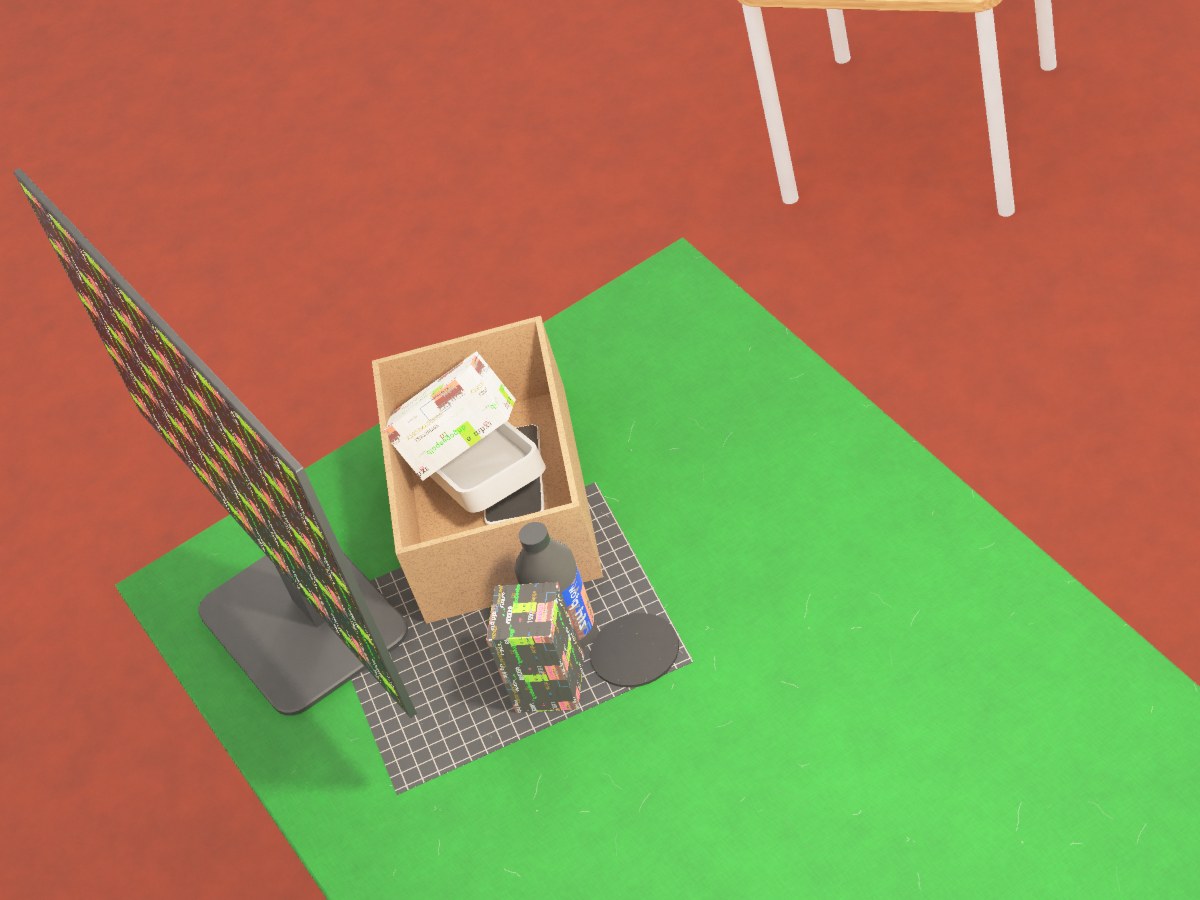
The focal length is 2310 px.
> Less than 1 m from the camera: is that where the tray located at 491,469 is?
no
> Estimate depth: the coaster located at 634,650. In m, please. Round it. Just the number.
2.4
> What's the camera's distance to the box located at 449,416? In m, please. Round it. Just the number.
2.5
> Depth estimate for the spot at 939,643, please. In m, please. Round it. Just the number.
2.4
> the camera and the spot at 566,520 more than 1 m apart?
yes
> Report the depth value at the spot at 573,69. In m, please. Round it. Just the number.
4.4
